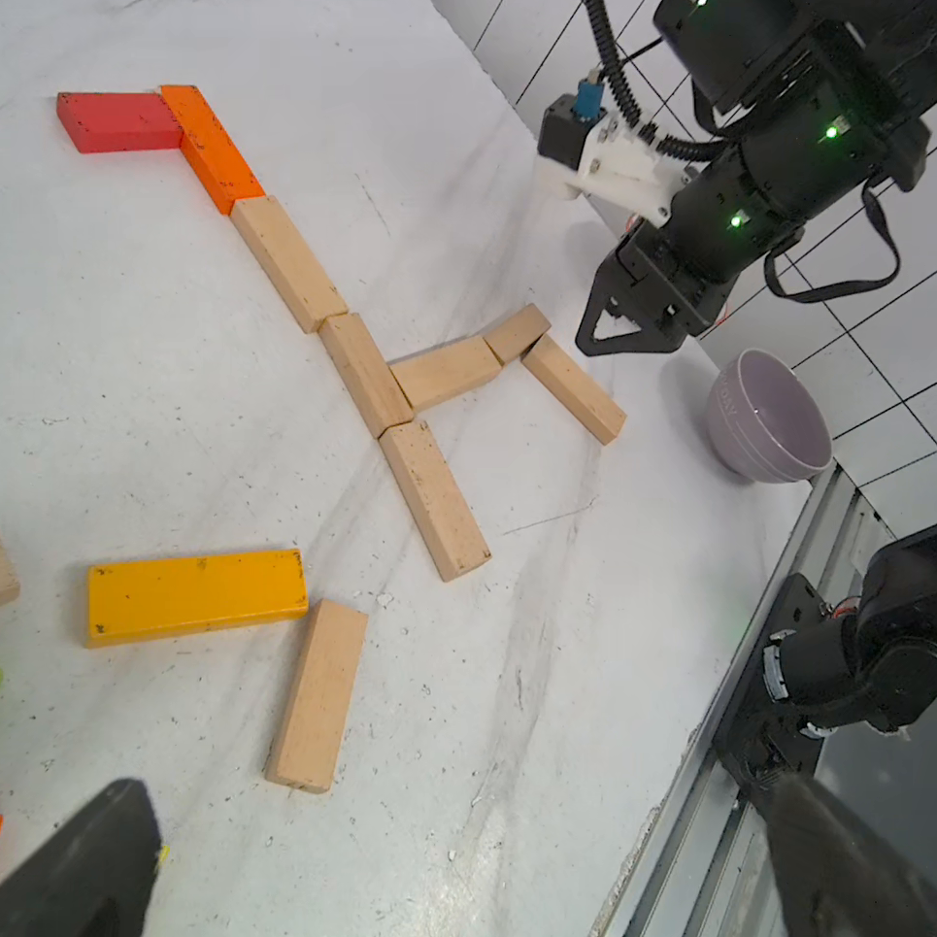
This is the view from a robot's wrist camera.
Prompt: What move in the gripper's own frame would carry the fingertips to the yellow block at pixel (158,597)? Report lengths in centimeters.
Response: 12.0 left / 9.2 down / 15.3 forward

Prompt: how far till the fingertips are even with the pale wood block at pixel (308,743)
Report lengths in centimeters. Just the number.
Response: 13.2

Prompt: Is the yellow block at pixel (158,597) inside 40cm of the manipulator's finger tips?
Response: Yep

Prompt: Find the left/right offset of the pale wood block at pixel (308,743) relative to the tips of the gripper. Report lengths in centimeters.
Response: 5.9 left

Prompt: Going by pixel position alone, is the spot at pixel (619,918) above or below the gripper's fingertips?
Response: Below

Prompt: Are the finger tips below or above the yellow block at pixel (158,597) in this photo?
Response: Below

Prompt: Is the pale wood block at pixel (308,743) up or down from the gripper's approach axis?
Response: down

